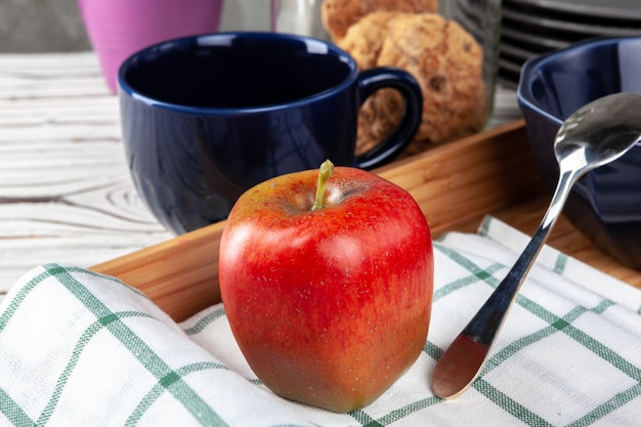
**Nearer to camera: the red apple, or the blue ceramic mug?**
the red apple

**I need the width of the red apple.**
About 7.2 cm across.

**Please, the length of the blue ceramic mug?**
It's 12.9 cm long.

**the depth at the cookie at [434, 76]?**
Roughly 64.9 cm.

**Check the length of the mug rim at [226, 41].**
I'd say 10.8 cm.

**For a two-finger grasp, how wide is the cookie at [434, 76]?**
The cookie at [434, 76]: about 6.6 cm.

